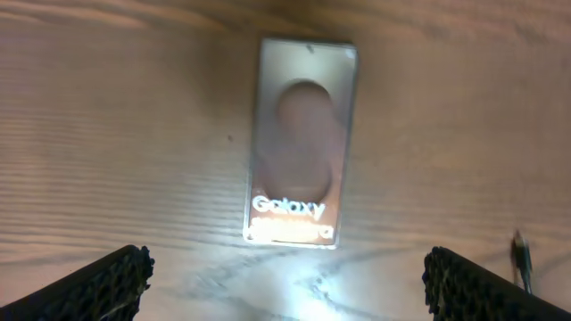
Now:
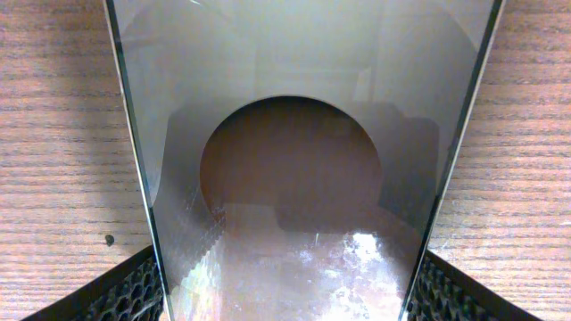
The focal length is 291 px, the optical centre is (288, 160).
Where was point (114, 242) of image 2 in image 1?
[231, 141]
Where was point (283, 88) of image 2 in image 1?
[303, 78]
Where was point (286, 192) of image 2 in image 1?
[302, 111]
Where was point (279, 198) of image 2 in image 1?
[300, 113]
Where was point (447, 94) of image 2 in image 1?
[347, 81]
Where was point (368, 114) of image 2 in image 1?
[326, 86]
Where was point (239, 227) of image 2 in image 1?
[286, 125]
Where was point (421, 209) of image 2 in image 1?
[345, 119]
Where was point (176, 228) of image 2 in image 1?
[263, 125]
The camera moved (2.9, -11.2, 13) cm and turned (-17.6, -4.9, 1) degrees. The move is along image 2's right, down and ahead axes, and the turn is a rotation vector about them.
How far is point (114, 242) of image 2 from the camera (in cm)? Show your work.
In image 1: (231, 141)
Lens distortion: small
Corrected for the turn = (231, 141) rotated by (17.6, 4.9, -1) degrees = (252, 48)
Parallax in y = 48 − 242 = -194 px
Pixels from centre = 48 − 160 = -112 px
Depth = (focal length × move down − pixels from centre × move ahead) / parallax = (291 × (-11.2) − (-112) × 13) / (-194) = (-3259.2 − (-1456)) / (-194) = -1803.2 / (-194) = 9.3 cm
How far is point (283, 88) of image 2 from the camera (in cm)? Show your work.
In image 1: (303, 78)
Lens distortion: small
Corrected for the turn = (303, 78) rotated by (17.6, 4.9, -1) degrees = (330, -33)
Parallax in y = -33 − 88 = -121 px
Pixels from centre = -33 − 160 = -193 px
Depth = (focal length × move down − pixels from centre × move ahead) / parallax = (291 × (-11.2) − (-193) × 13) / (-121) = (-3259.2 − (-2509)) / (-121) = -750.2 / (-121) = 6.2 cm
